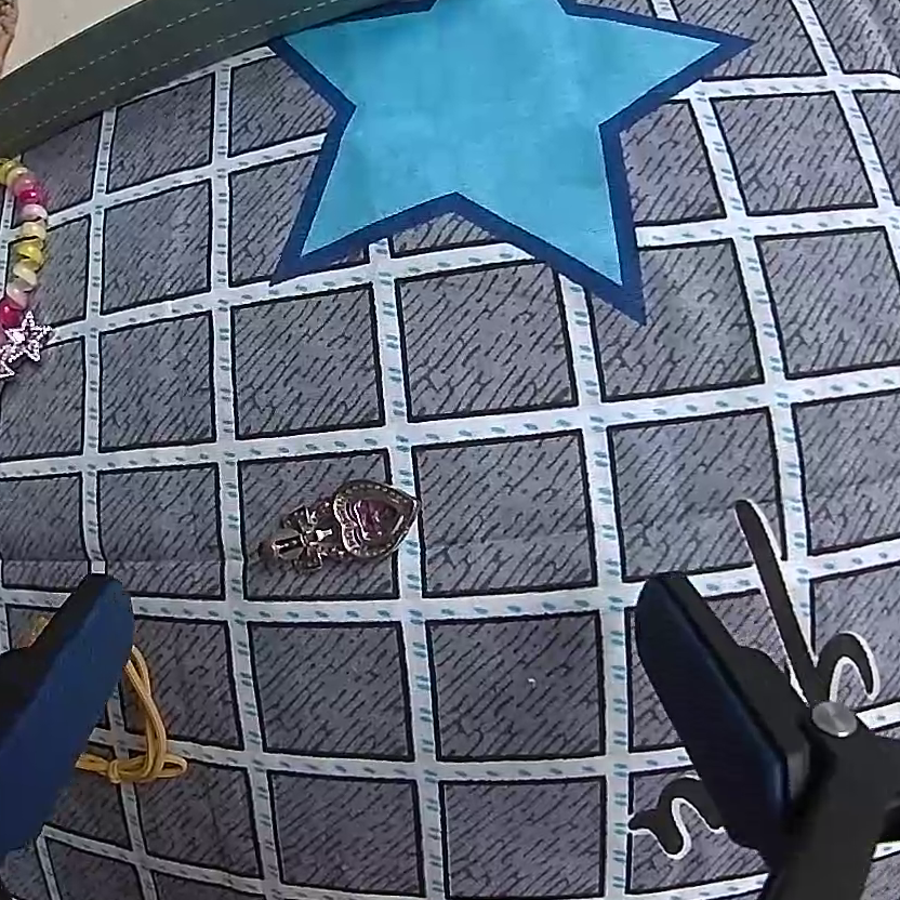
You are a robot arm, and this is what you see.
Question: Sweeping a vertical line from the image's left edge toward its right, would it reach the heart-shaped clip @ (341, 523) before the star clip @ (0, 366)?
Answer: no

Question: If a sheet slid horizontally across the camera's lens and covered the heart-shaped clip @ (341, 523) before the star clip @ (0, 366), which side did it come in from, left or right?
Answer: right

